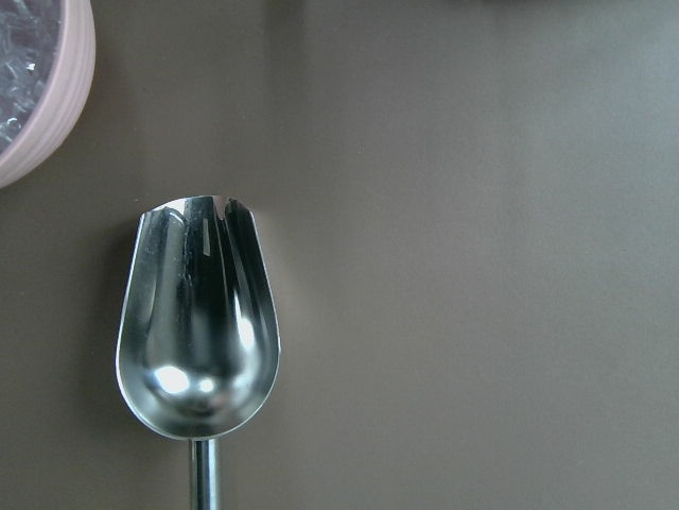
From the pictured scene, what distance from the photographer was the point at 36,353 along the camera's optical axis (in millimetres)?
334

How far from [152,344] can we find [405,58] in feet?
0.81

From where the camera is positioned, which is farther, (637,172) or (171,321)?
(637,172)

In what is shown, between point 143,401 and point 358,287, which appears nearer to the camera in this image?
point 143,401

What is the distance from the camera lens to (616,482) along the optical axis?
1.149 feet

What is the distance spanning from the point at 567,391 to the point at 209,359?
0.808 feet

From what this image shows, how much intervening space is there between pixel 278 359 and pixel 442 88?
0.21 meters

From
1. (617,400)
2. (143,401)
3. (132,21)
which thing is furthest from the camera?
(617,400)

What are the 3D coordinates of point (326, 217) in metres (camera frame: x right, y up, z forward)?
(-0.010, 0.025, 0.333)

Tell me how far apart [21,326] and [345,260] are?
0.736ft

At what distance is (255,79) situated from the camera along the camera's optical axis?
0.33 meters

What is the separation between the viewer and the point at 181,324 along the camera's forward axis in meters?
0.31

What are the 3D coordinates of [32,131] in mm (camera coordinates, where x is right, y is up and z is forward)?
(-147, 58, 233)

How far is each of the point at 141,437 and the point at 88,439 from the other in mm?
37

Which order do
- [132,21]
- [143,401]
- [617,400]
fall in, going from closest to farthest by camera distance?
1. [143,401]
2. [132,21]
3. [617,400]

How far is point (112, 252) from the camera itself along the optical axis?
0.33m

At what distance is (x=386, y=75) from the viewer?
1.078 ft

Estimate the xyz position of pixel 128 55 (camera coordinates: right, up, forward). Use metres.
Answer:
(-0.140, 0.130, 0.323)

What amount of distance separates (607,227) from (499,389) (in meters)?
0.14

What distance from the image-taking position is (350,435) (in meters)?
0.34

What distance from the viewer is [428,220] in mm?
335

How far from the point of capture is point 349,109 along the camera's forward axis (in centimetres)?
32.9

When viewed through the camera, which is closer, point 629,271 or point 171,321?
point 171,321
